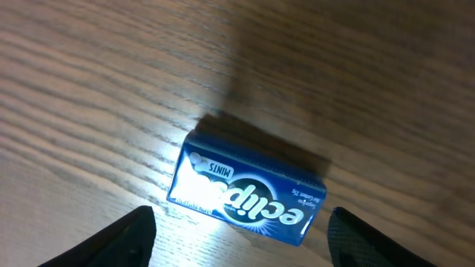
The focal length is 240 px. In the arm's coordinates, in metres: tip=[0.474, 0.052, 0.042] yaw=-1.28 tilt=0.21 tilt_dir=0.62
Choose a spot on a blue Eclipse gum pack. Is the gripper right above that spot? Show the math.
Blue Eclipse gum pack: at (234, 185)
Going straight down, the gripper lands at: (241, 186)
Error right in the image ≈ -0.004 m
Error up in the image ≈ 0.001 m
Image right, in the arm's axes = (cos(yaw), sin(yaw)) = (cos(-1.28), sin(-1.28)) = (0.287, -0.958)
Image up, in the arm's axes = (-sin(yaw), cos(yaw)) = (0.958, 0.287)
Move = error right * image right + error up * image up = -0.004 * (0.287, -0.958) + 0.001 * (0.958, 0.287) = (0.000, 0.004) m
New position = tip + move = (0.474, 0.052) + (0.000, 0.004) = (0.474, 0.056) m
Length of the move = sqrt(0.000^2 + 0.004^2) = 0.004 m
Lined up (within 0.02 m)? 0.004 < 0.02, so yes
